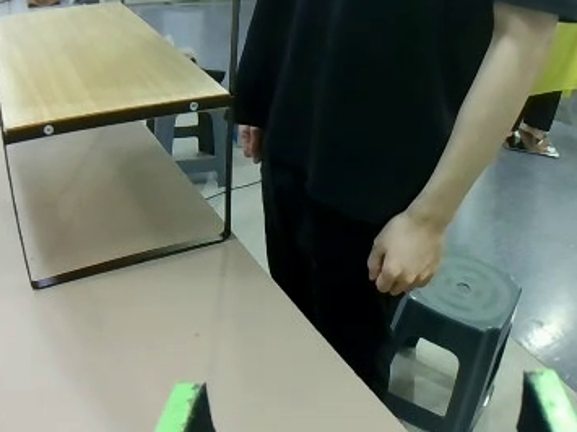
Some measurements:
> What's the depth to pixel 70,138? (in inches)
~30.6 inches
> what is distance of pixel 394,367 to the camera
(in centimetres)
~153.2 centimetres
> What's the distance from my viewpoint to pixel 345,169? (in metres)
~0.703 metres
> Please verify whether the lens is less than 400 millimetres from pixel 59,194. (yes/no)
no
